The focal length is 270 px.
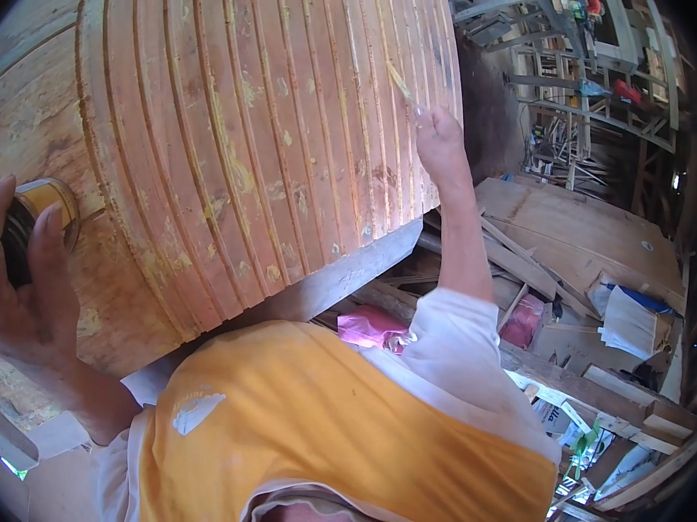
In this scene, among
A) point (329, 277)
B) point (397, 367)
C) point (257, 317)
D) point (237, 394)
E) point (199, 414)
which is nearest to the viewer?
point (199, 414)

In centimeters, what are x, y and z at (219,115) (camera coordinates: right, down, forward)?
(-12.6, -14.5, 21.5)

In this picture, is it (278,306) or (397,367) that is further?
(278,306)

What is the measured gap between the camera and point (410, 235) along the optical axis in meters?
0.643

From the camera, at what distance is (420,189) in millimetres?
461

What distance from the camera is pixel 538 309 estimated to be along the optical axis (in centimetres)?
109.4

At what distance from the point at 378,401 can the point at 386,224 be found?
28.8cm

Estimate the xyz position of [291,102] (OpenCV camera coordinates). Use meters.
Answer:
(-0.062, -0.178, 0.257)

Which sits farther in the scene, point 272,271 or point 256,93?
point 272,271

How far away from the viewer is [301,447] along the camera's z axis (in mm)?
160

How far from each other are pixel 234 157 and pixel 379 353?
262 mm

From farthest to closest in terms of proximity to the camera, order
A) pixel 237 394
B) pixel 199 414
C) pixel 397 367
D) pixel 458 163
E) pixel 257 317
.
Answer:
pixel 257 317
pixel 458 163
pixel 397 367
pixel 237 394
pixel 199 414

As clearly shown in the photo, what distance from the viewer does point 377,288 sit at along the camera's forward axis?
48.82 inches

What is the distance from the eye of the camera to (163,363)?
339 millimetres

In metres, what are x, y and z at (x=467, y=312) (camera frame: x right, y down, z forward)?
(0.162, 0.070, 0.333)

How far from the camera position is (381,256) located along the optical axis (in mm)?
604

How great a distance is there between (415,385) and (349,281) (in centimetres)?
34.8

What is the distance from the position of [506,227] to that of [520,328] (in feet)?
2.471

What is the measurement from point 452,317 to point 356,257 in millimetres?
267

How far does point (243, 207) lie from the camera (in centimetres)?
27.0

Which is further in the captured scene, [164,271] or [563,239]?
[563,239]

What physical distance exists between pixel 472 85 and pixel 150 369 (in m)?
2.647

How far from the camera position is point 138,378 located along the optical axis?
1.026ft
